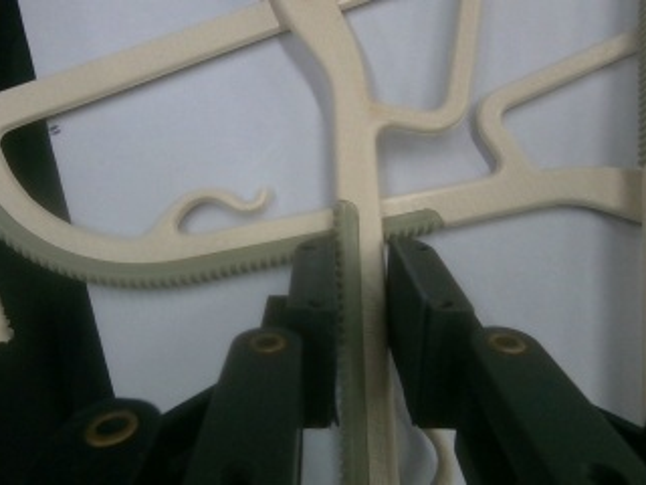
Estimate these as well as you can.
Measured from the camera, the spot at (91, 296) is 11.2 cm away.
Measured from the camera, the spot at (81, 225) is 11.8 cm away.
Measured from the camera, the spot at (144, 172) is 12.2 cm away.
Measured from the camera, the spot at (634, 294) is 11.3 cm away.
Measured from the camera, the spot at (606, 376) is 10.4 cm away.
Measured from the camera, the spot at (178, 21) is 13.6 cm away.
